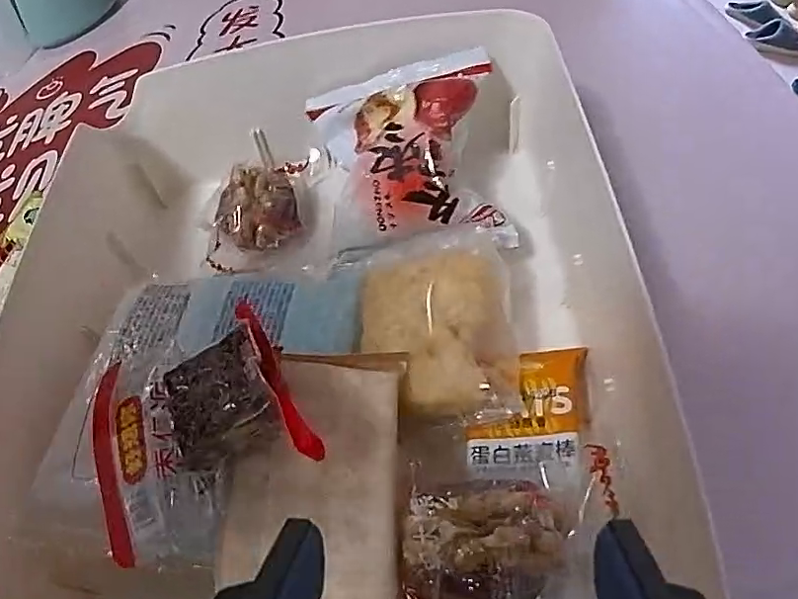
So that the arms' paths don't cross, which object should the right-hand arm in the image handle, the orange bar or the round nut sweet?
The orange bar

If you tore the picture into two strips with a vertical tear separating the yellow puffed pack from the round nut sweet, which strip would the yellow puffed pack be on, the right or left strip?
Right

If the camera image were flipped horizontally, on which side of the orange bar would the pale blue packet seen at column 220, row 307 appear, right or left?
Right

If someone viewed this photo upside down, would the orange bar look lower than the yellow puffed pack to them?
No

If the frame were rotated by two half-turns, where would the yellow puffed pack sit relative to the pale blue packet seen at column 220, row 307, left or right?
Right

